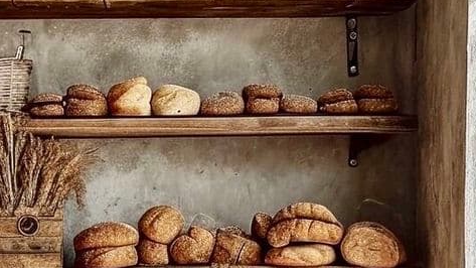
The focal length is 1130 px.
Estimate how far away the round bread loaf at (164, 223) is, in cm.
370.5
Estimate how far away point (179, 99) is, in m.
3.69
